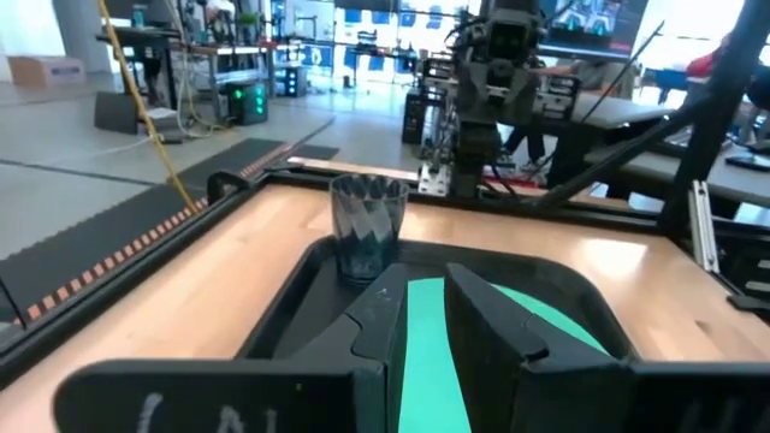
Is the dark cup at (359, 238) located at the right of the gripper, in this picture?
=> No
How far in front of the end effector tip, along its axis, is the dark cup at (359, 238)? Report lengths in millimeters. Leave out the unit.
=> 315
